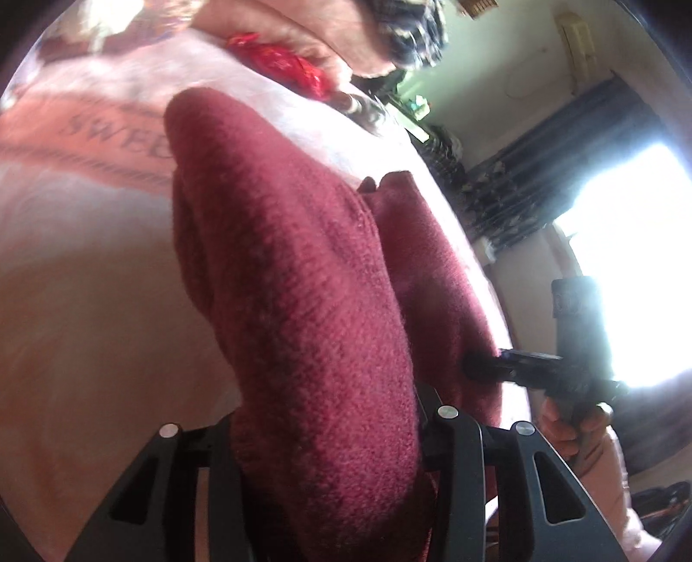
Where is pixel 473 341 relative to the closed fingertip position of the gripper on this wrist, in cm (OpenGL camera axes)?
(11.1, -0.6, -8.0)

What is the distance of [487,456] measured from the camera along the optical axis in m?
0.066

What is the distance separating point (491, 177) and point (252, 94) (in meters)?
2.366

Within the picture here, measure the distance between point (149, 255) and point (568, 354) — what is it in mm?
362

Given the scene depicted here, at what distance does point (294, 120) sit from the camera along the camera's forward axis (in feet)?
1.245

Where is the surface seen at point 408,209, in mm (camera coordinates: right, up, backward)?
(58, 78, -232)

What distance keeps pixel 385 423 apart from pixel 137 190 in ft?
0.790

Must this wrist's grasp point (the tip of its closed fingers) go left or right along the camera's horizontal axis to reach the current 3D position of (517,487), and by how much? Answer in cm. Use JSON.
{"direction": "right", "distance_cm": 4.9}

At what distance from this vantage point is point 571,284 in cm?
19.7

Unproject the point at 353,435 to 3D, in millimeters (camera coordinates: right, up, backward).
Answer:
(2, -35, -59)

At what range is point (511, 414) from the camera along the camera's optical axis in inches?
17.98

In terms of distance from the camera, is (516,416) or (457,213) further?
(457,213)

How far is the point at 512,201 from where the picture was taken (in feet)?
6.149

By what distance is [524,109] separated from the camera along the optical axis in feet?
5.327

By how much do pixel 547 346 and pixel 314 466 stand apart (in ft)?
7.699

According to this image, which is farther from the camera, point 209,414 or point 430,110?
point 430,110

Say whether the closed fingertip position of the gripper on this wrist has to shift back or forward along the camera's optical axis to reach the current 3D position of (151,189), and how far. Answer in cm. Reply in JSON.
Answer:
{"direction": "forward", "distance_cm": 4.0}

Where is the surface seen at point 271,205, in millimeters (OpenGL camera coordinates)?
(-19, 23, -65)

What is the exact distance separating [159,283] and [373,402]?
0.166 meters

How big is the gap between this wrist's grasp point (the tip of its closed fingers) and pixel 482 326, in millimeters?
145

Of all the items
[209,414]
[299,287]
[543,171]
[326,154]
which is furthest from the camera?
[543,171]

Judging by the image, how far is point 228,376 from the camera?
159mm

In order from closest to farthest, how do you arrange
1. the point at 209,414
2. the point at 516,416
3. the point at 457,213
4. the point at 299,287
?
the point at 299,287, the point at 209,414, the point at 516,416, the point at 457,213

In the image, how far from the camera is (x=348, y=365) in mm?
65

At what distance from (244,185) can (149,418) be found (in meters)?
0.145

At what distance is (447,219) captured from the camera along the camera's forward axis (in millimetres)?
670

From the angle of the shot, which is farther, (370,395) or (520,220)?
(520,220)
